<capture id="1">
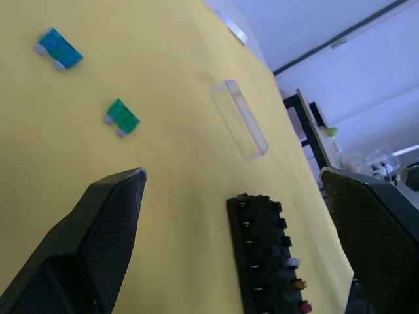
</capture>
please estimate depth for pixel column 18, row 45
Measured from the camera, pixel column 18, row 45 is 118 mm away.
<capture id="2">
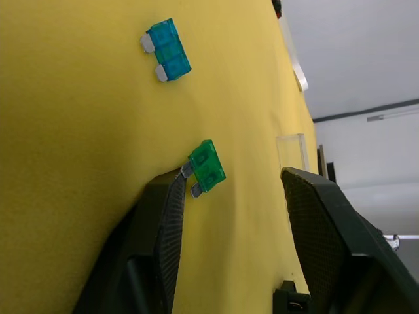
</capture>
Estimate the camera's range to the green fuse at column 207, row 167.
The green fuse at column 207, row 167 has a depth from the camera of 100 mm.
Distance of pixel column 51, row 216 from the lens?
Pixel column 51, row 216 sits 49 mm from the camera.
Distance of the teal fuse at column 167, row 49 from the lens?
The camera sees the teal fuse at column 167, row 49 at a depth of 89 mm.
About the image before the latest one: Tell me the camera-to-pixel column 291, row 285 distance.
The estimated depth of pixel column 291, row 285 from the camera is 175 mm.
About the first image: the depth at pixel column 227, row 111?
The distance between the lens and pixel column 227, row 111 is 293 mm.
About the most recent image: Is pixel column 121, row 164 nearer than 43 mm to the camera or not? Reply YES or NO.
NO
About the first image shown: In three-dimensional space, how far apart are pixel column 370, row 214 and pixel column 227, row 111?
The segment joining pixel column 370, row 214 and pixel column 227, row 111 has a length of 235 mm.
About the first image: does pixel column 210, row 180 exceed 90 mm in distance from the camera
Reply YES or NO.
YES
